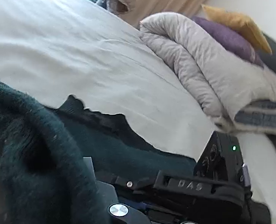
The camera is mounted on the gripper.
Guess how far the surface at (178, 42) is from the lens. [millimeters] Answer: 1260 millimeters
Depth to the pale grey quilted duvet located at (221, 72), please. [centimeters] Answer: 104.2 centimeters
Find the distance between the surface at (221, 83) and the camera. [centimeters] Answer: 102.4 centimeters
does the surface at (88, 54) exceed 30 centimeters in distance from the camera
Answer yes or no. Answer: Yes
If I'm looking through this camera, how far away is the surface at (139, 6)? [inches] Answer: 88.4 inches
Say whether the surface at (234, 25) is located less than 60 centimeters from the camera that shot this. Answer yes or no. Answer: No
